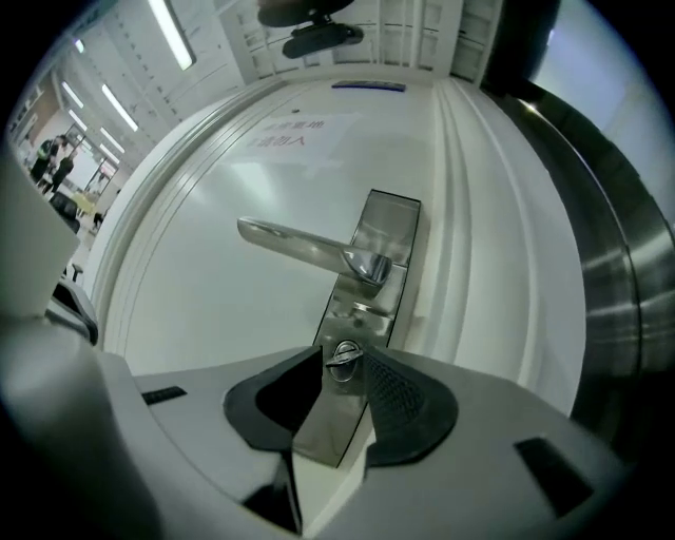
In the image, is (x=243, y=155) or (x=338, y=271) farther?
(x=243, y=155)

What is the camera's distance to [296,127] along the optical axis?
0.995 ft

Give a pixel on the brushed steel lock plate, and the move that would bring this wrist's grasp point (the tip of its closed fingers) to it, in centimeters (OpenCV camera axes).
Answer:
(390, 225), offset (6.5, -10.4, 6.9)

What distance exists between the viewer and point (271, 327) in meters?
0.158

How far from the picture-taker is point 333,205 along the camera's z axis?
0.202m

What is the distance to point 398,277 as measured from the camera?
0.492 feet

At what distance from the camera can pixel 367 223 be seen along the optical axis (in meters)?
0.181

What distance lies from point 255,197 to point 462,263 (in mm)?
292

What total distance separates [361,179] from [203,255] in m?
0.270

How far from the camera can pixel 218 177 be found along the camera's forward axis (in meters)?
0.274

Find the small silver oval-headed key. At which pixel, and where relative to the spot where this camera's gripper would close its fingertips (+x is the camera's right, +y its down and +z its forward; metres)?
(342,360), offset (0.009, 0.028, 0.023)

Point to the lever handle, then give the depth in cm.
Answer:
(306, 248), 10.8 cm

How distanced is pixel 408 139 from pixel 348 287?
0.305 m

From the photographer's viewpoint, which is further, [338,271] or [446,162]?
[446,162]

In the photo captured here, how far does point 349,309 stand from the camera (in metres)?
0.147

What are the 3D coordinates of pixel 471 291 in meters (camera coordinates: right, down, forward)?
(0.112, 0.019, 0.112)

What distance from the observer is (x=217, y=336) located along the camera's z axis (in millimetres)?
160

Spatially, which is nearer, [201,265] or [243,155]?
[201,265]

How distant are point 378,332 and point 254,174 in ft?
1.078

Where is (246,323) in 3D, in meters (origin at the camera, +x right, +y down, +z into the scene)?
(-0.109, 0.062, 0.163)
